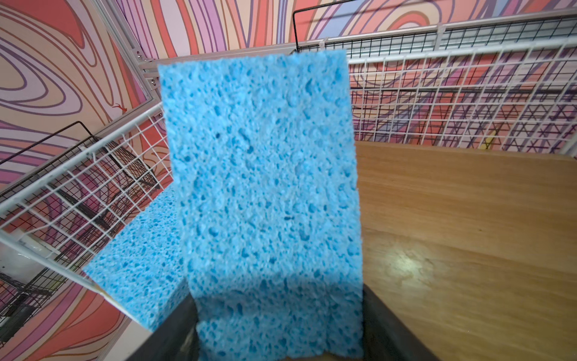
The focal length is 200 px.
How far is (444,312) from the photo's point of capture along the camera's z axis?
0.310 ft

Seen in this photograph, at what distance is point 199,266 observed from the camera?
2.80 inches

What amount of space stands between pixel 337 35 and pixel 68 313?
799 millimetres

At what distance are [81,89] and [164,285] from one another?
53.8 centimetres

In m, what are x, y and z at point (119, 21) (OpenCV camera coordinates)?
(-0.360, -0.339, 0.461)

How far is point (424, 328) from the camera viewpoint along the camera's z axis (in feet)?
0.30

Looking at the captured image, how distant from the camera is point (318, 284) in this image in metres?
0.07

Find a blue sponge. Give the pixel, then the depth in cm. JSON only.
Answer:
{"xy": [265, 187], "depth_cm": 6.9}

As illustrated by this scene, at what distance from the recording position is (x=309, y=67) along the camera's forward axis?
66mm

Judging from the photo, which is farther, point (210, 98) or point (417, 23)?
point (417, 23)

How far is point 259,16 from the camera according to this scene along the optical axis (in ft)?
1.20

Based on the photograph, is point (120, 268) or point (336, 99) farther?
point (120, 268)

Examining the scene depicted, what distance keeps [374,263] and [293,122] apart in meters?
0.09

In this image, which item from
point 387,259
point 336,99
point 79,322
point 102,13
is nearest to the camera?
point 336,99

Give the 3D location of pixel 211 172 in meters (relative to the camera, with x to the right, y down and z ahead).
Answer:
(-0.022, -0.002, 0.068)

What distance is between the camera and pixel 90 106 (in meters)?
0.45

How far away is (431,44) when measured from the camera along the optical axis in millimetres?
261

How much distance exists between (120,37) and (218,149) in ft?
1.97
